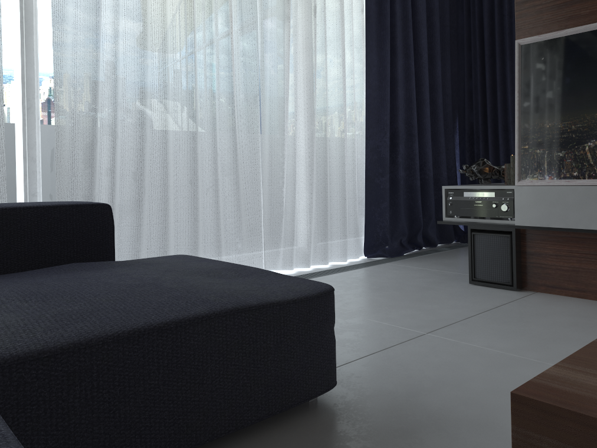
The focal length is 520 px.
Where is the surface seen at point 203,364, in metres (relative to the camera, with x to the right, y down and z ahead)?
(-0.19, 0.28, 1.08)

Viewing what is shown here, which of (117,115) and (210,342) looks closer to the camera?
(210,342)

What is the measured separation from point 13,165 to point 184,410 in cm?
169

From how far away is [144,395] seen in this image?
998 millimetres

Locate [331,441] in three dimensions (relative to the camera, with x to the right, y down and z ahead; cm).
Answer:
(7, 47, 117)

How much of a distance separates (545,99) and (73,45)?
216 centimetres

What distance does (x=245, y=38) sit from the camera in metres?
2.84

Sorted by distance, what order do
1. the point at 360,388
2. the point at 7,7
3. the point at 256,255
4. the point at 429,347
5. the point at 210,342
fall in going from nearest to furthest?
the point at 210,342 → the point at 360,388 → the point at 429,347 → the point at 7,7 → the point at 256,255

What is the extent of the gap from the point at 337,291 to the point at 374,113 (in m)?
1.49

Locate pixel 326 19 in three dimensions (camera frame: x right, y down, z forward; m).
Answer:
(0.18, -1.33, 3.30)

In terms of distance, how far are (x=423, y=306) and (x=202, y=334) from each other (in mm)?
1426

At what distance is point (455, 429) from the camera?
1211 mm

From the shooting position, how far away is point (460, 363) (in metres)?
1.61

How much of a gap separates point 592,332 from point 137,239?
6.27 feet

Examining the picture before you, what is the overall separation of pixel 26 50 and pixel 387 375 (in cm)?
199

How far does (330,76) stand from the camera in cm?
333

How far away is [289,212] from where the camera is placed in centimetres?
312

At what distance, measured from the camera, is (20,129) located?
226 cm

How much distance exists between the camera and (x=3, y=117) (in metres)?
2.12

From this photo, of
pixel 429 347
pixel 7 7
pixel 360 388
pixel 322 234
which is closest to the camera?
pixel 360 388

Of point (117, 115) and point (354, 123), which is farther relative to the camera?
point (354, 123)

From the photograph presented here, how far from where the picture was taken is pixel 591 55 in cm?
221

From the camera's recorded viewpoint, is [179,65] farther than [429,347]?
Yes
